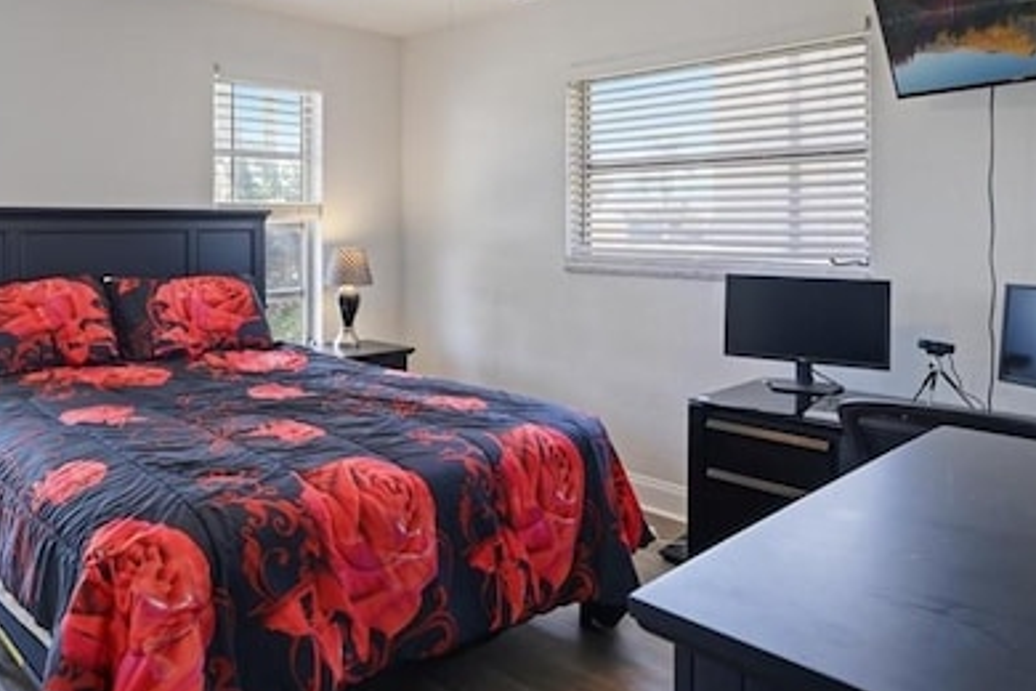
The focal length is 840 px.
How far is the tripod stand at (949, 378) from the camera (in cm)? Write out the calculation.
Edge pixels: (913, 399), (977, 400)
Actual size ~ 23.4 cm
Apparent size = sqrt((977 - 913)**2 + (400 - 399)**2) = 64 px
Depth = focal length * actual size / apparent size = 840 * 23.4 / 64 = 307.1 cm
